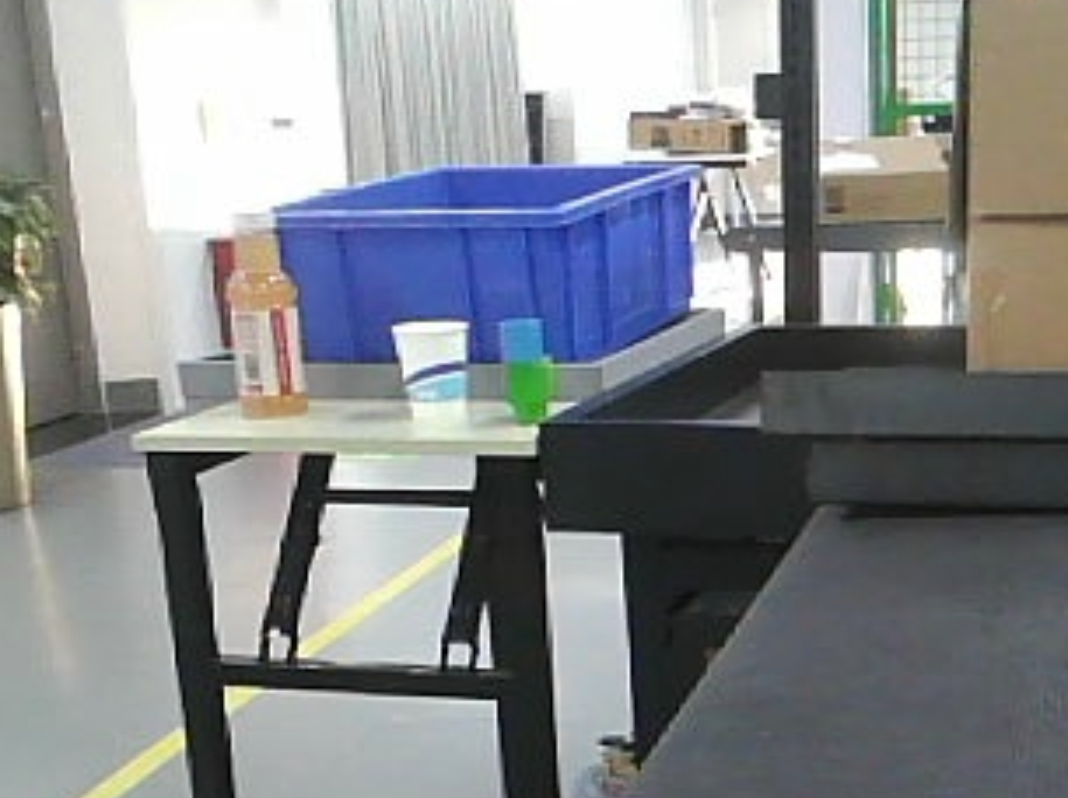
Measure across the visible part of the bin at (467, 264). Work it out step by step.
Real size ≈ 46.2 cm
Edges: (285, 264), (691, 264)
Size in pixels = 691 - 285 = 406 px
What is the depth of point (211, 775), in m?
1.764
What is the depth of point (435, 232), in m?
1.702
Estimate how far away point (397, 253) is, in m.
1.713
